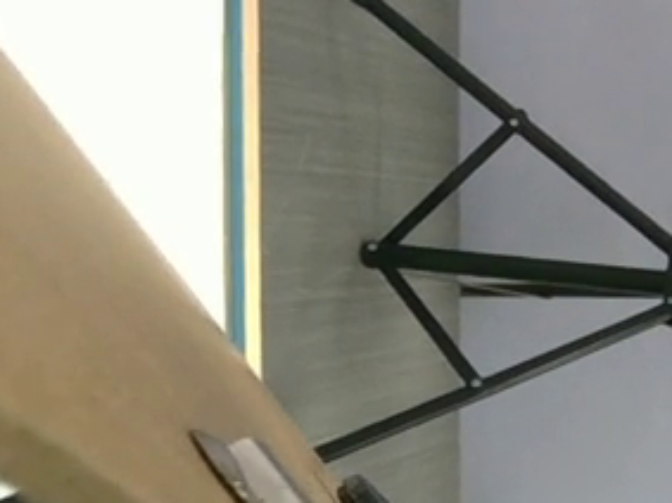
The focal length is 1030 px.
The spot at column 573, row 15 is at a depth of 936 millimeters.
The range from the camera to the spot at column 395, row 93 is 847 millimeters.
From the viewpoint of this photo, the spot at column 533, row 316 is 959 millimeters away.
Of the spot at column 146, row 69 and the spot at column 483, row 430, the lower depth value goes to the spot at column 146, row 69.
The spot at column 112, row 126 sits 596 millimeters from the camera.
